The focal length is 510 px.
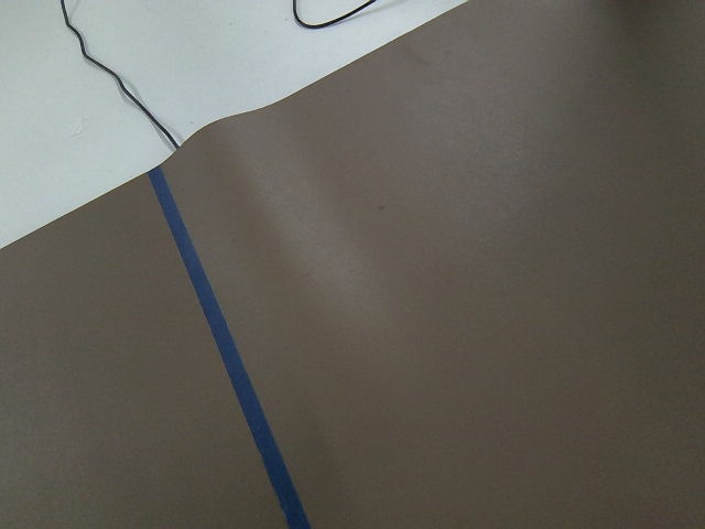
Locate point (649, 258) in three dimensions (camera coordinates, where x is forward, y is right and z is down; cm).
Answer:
(27.9, 16.2, -0.5)

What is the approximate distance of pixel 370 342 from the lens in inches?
11.27

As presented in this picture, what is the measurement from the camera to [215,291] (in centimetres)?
31.6

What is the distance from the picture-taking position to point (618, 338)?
26.5cm

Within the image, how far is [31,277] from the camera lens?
13.51 inches

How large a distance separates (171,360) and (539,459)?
208 millimetres

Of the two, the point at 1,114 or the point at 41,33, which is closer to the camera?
the point at 1,114

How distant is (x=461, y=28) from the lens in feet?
1.209

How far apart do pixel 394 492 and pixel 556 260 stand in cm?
15.2

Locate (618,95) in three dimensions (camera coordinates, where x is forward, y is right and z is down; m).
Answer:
(0.324, 0.168, -0.109)

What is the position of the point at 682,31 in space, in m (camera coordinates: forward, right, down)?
(0.335, 0.217, -0.156)

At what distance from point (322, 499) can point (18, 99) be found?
0.568 metres

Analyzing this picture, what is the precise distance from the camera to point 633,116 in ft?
1.038

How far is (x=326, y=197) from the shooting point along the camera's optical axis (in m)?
0.330

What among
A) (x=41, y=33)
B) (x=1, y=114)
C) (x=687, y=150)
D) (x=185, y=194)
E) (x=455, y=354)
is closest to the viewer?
(x=455, y=354)

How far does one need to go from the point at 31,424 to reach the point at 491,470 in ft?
0.859

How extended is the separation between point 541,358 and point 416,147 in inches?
6.04

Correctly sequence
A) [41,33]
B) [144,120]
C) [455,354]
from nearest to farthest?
1. [455,354]
2. [144,120]
3. [41,33]

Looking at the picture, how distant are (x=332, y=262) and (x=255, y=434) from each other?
4.20 inches

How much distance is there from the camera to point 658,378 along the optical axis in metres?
0.254

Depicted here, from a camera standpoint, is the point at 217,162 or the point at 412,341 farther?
the point at 217,162

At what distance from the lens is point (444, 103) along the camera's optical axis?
0.344 meters
